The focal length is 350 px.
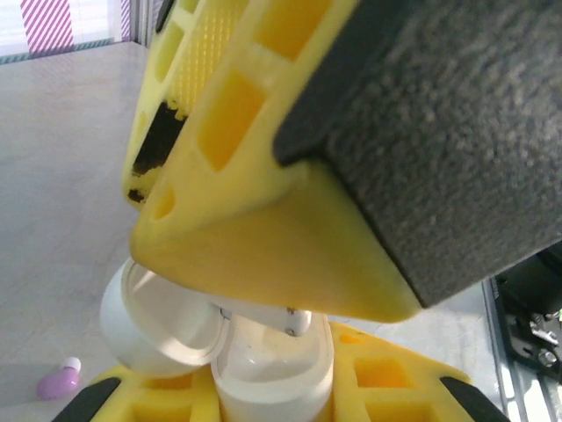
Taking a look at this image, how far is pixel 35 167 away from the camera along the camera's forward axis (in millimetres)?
348

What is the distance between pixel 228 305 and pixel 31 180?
358 millimetres

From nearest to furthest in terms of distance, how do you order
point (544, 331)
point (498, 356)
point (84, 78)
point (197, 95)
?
point (197, 95) → point (498, 356) → point (544, 331) → point (84, 78)

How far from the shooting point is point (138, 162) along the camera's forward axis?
60mm

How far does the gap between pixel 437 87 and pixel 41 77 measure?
1.971 feet

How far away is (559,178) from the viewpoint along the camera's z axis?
3.7cm

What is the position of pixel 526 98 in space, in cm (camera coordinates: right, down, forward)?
(2.1, -1.0, 2.9)

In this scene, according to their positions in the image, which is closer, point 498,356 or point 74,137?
point 498,356

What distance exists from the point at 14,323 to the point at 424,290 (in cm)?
28.2

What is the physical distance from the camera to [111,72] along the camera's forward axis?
21.98 inches

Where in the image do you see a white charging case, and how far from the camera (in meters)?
[272,360], 0.057 meters

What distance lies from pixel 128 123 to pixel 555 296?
551 millimetres

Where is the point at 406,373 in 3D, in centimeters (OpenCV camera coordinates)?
(2.3, 2.9, 6.1)

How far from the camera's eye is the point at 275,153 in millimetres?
29

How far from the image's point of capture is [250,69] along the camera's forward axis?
1.46 inches

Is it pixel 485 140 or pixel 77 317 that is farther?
pixel 77 317

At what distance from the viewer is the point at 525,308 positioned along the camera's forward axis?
391 mm

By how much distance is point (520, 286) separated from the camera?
39.3 cm
